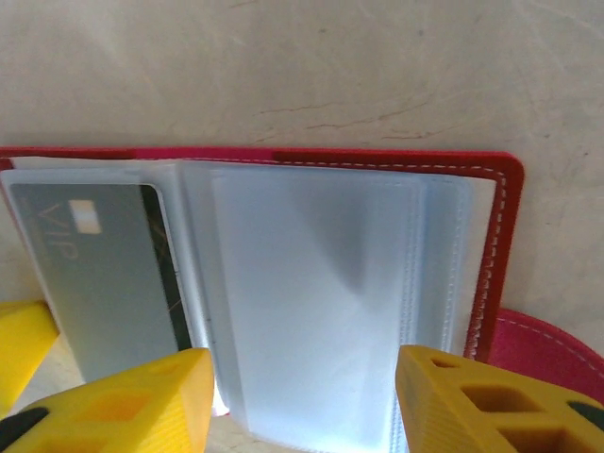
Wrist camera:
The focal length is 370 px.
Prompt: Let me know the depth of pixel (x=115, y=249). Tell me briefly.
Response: Around 11.3 cm.

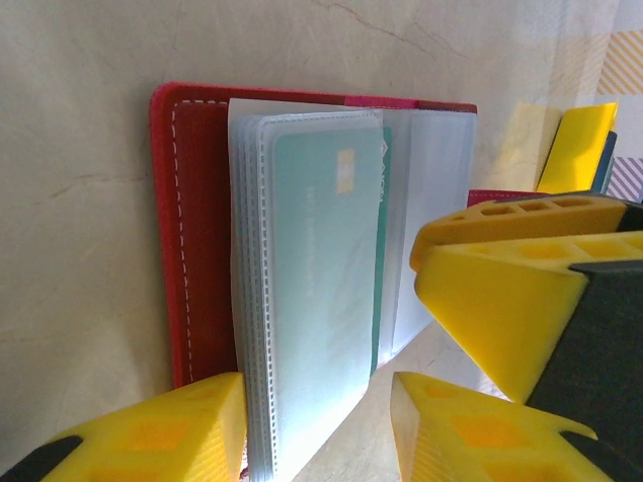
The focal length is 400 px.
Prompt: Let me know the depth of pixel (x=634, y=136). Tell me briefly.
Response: Around 57.3 cm.

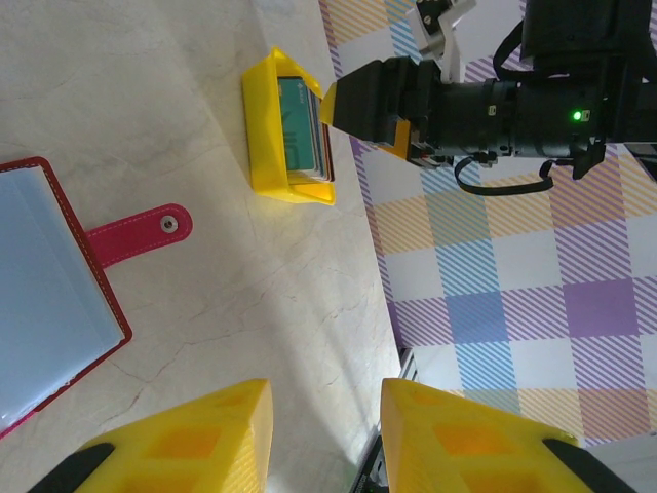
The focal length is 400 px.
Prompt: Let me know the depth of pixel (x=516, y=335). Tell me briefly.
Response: Around 65.0 cm.

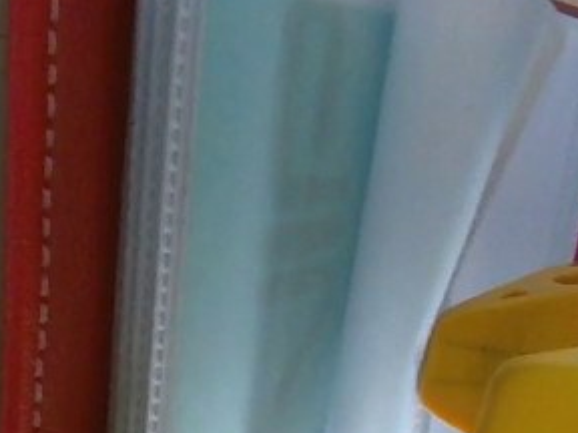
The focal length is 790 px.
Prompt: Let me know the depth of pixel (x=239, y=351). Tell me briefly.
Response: Around 9.5 cm.

